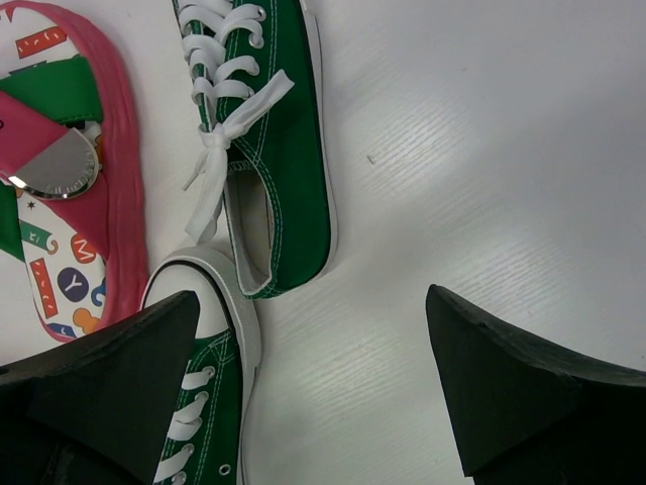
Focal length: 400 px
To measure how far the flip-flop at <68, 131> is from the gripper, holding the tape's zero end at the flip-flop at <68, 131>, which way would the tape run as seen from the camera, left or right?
right

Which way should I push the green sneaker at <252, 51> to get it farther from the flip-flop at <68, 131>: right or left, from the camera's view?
right

